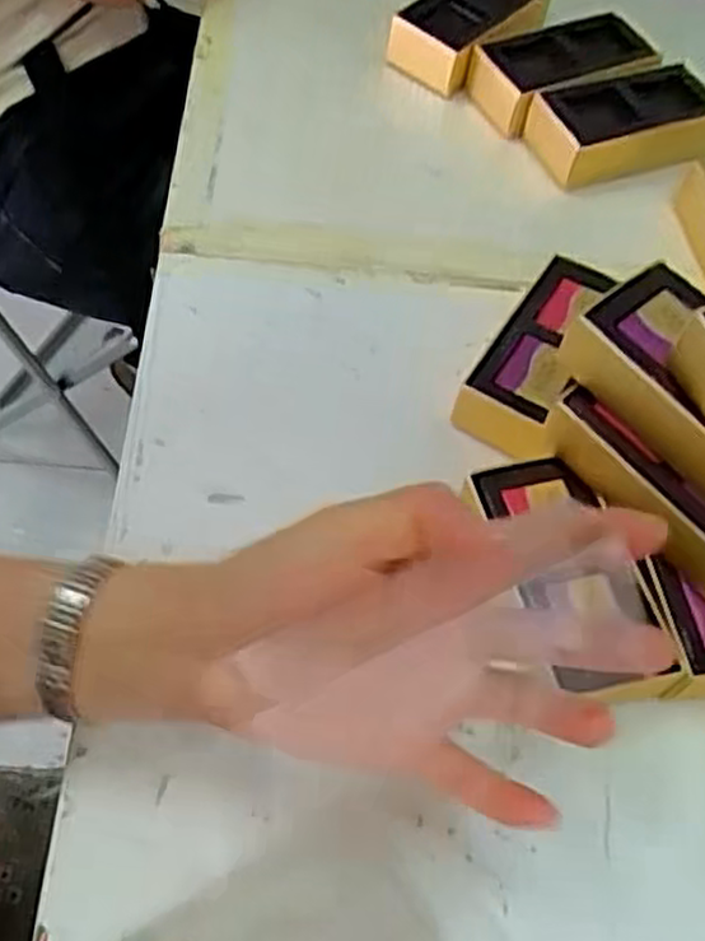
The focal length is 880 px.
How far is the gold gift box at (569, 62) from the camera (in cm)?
57.3
